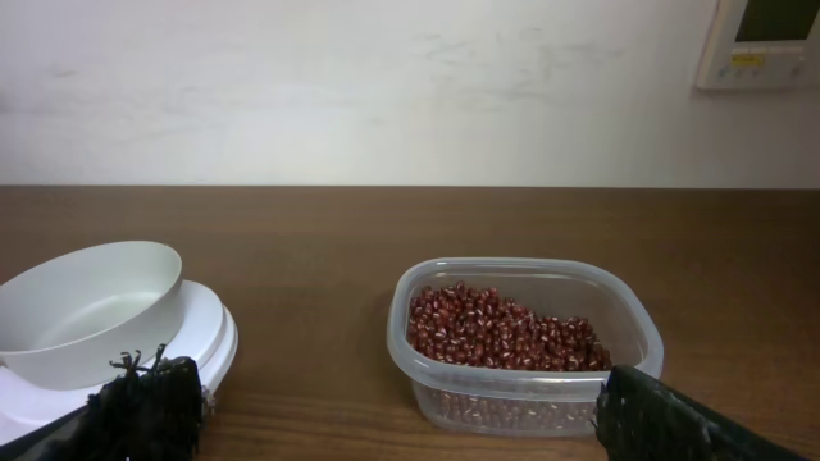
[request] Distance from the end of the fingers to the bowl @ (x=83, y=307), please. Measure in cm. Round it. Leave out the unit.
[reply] 34
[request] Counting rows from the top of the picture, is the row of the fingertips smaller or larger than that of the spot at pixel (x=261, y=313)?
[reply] larger
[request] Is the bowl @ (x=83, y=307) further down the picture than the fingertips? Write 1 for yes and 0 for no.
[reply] 0
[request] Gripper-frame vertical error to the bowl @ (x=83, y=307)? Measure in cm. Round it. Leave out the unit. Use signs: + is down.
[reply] 12
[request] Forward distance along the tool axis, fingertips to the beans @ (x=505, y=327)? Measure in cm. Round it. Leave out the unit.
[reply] 16
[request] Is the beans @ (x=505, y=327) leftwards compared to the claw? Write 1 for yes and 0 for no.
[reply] 0
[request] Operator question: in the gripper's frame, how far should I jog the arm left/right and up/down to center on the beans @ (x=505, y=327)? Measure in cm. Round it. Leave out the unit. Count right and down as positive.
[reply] [7, 10]
